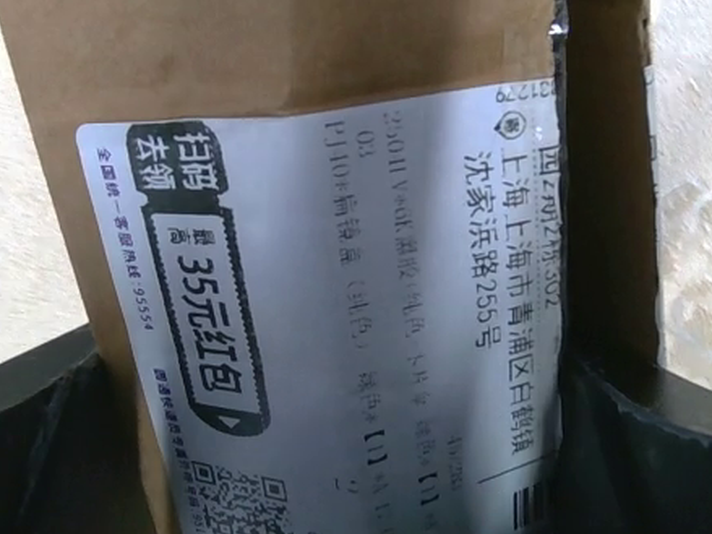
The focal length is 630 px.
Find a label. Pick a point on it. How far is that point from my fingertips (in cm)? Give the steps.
Where the fingertips would meet: at (346, 285), depth ≈ 14.8 cm
Label: at (336, 276), depth ≈ 7.5 cm
Ahead = object depth - fingertip depth = 7.5 - 14.8 = -7.3 cm
Right of the fingertips ≈ 0.3 cm
Down from the fingertips ≈ -1.3 cm
Distance = sqrt(ahead^2 + right^2 + down^2) = sqrt((-7.3)^2 + 0.3^2 + (-1.3)^2) = 7.4 cm
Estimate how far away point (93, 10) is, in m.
0.07
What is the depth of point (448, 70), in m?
0.07
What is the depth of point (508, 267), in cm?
8.0
